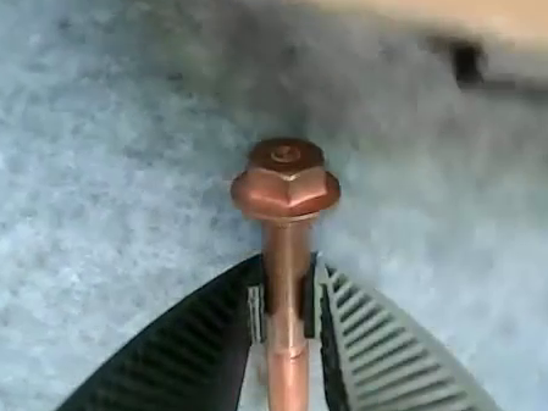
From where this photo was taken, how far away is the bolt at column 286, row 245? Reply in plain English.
11.1 cm or so.
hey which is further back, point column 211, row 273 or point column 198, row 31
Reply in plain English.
My answer is point column 211, row 273.
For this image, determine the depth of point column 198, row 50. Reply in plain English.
Looks like 10.2 cm.
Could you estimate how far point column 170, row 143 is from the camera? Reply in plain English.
Around 11.2 cm.
